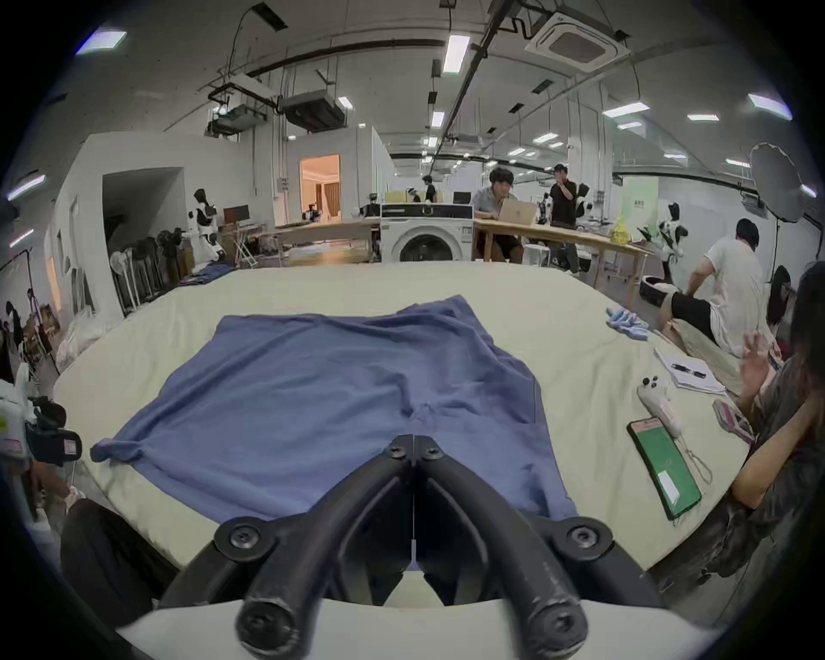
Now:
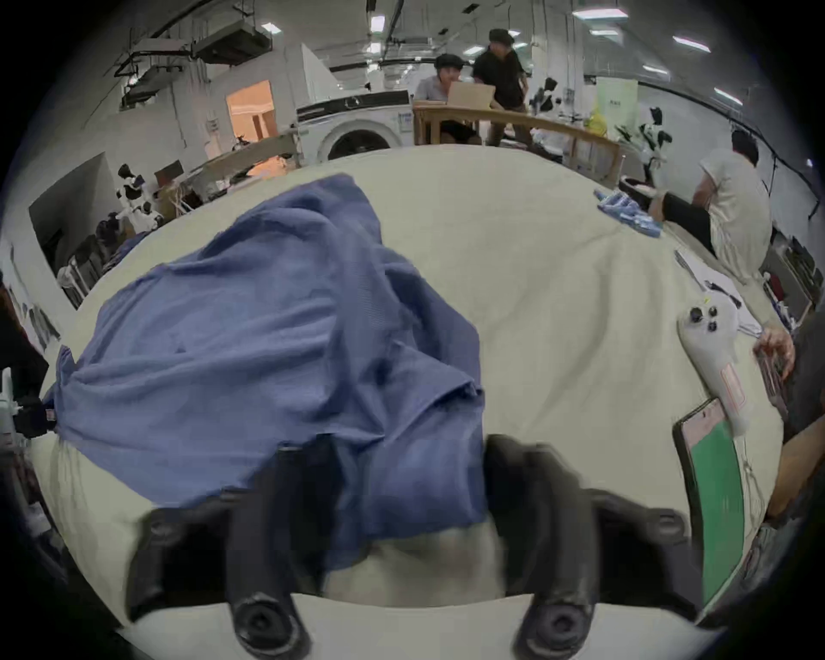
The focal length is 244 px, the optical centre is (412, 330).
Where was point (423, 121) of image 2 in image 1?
[478, 232]
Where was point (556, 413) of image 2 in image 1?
[571, 415]
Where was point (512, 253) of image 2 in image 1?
[553, 356]
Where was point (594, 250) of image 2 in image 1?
[595, 354]
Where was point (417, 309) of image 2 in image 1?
[524, 375]
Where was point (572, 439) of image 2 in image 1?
[578, 424]
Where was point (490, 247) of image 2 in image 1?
[542, 352]
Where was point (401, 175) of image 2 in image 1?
[481, 294]
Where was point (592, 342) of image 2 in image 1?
[587, 395]
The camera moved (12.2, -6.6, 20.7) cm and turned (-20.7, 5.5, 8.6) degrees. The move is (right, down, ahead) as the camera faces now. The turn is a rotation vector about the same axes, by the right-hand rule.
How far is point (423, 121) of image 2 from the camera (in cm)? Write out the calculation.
Same point in image 1: (478, 232)
Lens distortion: too large to triangulate
Depth ~ 98.6 cm
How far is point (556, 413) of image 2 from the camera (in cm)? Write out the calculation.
Same point in image 1: (571, 415)
Lens distortion: too large to triangulate
Depth ~ 11.0 cm
